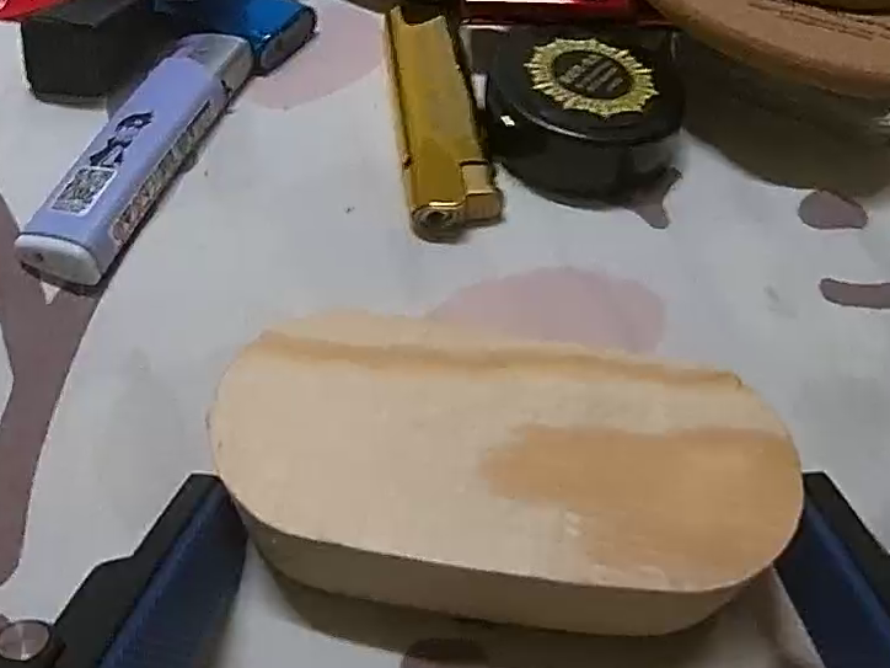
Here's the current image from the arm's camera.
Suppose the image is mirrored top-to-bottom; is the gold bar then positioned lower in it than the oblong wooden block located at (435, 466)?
Yes.
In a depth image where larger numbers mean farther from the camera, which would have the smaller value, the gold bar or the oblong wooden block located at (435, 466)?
The oblong wooden block.
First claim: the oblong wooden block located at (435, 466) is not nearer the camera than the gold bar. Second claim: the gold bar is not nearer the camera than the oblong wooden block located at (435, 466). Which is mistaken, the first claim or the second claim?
The first claim.
